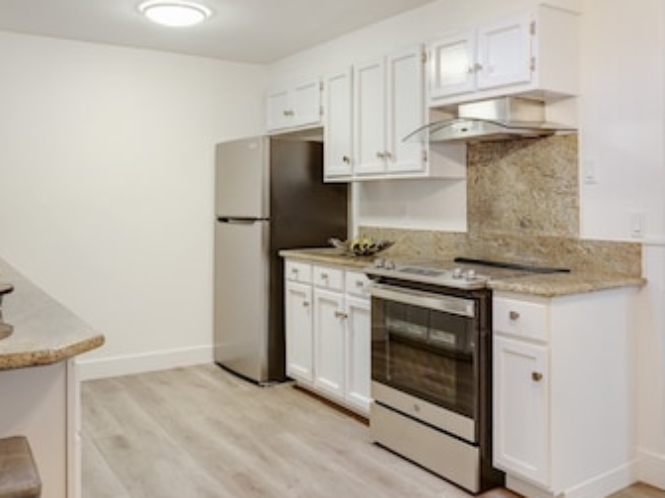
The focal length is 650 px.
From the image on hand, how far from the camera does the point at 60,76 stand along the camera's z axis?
4.57 metres

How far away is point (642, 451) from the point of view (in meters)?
2.95

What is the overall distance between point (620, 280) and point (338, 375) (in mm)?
1744

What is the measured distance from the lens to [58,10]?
3.88 m

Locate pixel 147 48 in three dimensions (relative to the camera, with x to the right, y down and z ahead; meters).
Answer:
(-1.38, -1.52, 4.83)

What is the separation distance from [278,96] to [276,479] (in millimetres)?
3023

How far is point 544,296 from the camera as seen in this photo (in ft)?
8.37

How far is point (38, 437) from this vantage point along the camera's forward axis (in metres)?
1.84

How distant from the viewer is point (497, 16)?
3.12 metres

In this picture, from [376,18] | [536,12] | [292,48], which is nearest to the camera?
[536,12]

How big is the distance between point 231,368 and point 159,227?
120 cm

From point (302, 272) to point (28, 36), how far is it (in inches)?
98.4

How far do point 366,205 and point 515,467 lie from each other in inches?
90.5

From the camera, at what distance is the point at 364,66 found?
403cm

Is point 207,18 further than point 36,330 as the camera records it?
Yes

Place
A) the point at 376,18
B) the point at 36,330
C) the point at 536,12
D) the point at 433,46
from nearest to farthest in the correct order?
the point at 36,330, the point at 536,12, the point at 433,46, the point at 376,18

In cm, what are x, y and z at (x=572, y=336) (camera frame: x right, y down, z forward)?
(99, 35, 265)

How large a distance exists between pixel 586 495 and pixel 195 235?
340 cm

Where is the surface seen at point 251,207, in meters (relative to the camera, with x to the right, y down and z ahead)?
(-0.56, -0.30, 4.53)

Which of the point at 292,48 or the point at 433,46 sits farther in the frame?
the point at 292,48

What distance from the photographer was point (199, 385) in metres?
4.54

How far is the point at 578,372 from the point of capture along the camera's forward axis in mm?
2686

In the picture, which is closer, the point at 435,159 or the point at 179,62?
the point at 435,159
